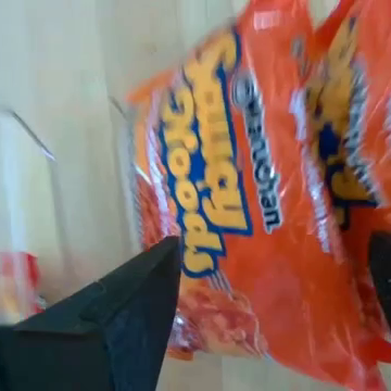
lateral and vertical end effector move to the orange packets @ [258, 207] ... 0.3 cm to the left, 1.3 cm up
fingertips to the orange packets @ [258, 207] along approach axis ... 0.7 cm
